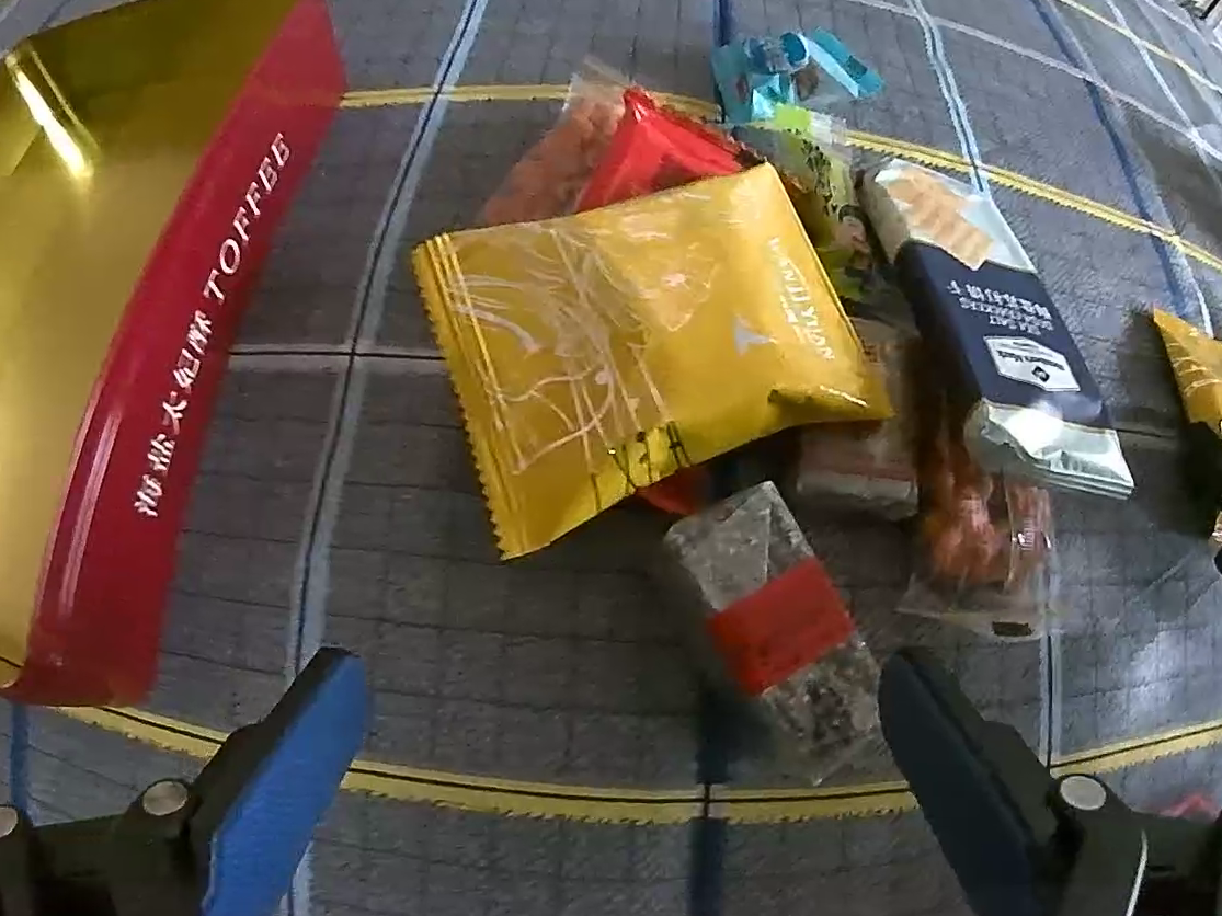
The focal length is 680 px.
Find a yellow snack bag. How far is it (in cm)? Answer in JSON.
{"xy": [614, 347], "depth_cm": 13.6}
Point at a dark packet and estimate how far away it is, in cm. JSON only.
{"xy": [1034, 421], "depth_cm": 13.8}
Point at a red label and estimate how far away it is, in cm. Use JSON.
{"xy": [778, 629], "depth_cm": 12.8}
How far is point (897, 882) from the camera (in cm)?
14.2
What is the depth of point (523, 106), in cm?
20.8
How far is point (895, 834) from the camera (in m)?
0.146
